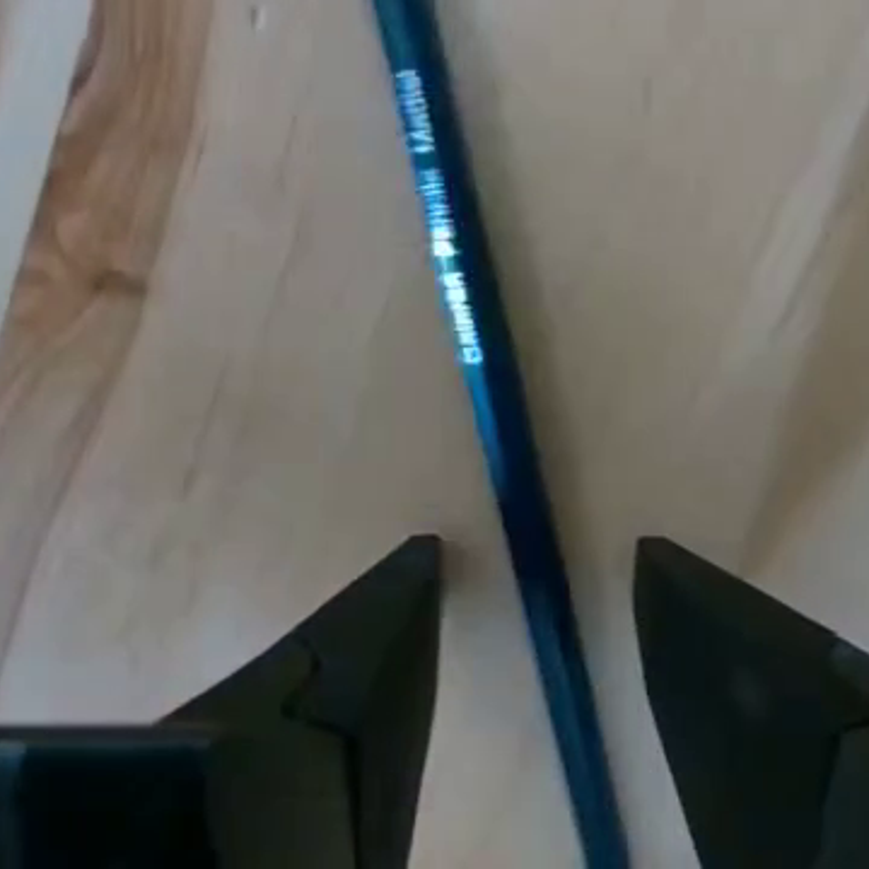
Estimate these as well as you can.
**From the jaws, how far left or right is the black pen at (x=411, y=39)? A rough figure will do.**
left by 2 cm

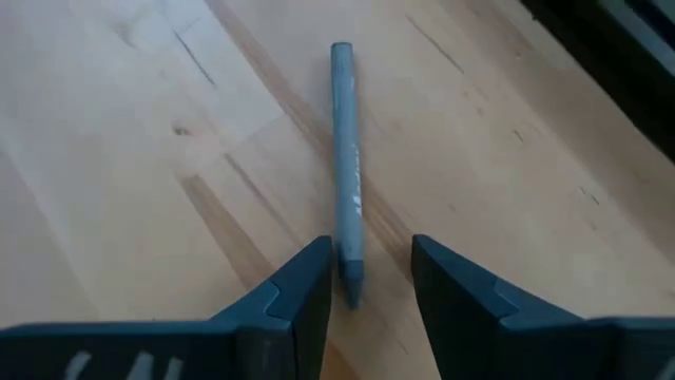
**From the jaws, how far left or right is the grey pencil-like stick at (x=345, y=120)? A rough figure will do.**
left by 1 cm

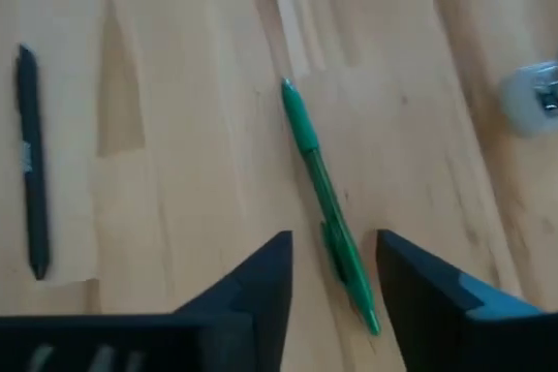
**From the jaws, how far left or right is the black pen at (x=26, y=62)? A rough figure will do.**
left by 19 cm

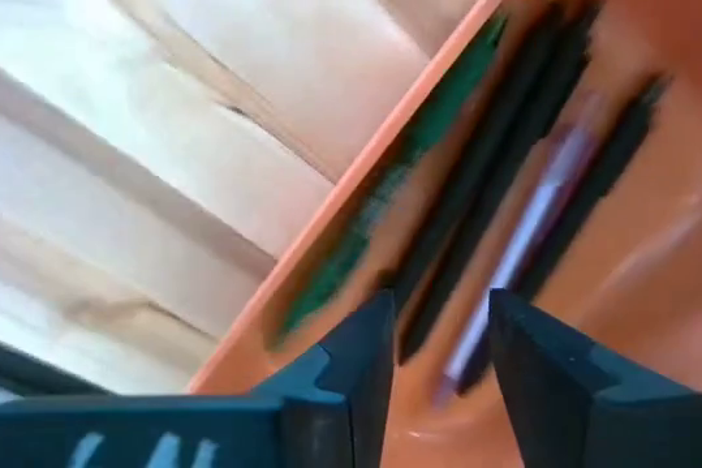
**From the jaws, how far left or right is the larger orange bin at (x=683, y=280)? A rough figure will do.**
right by 10 cm

